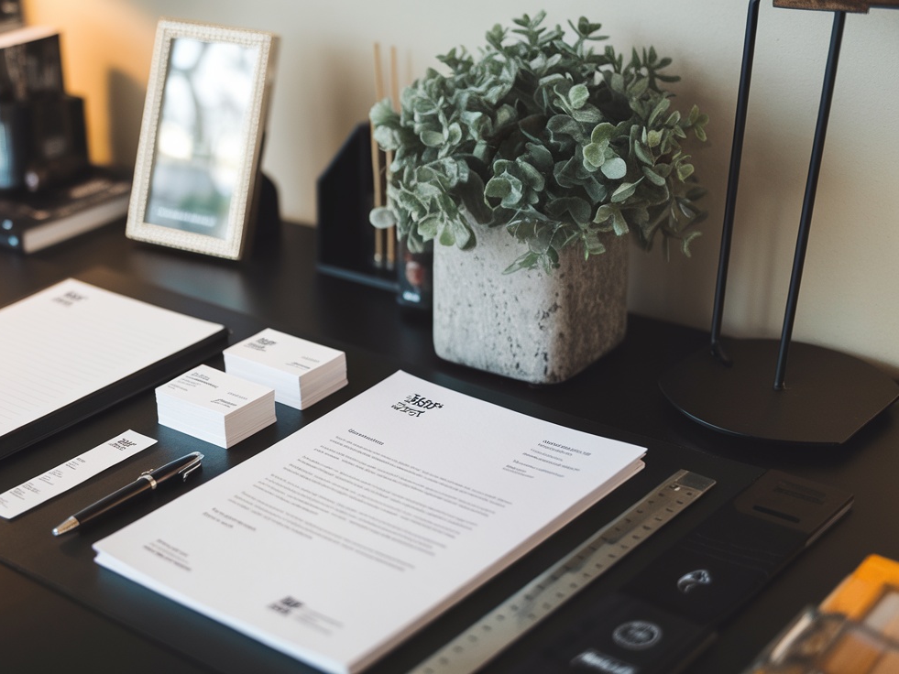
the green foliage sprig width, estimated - 9 in
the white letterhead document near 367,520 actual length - 13 in
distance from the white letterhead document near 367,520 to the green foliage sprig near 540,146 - 11 in
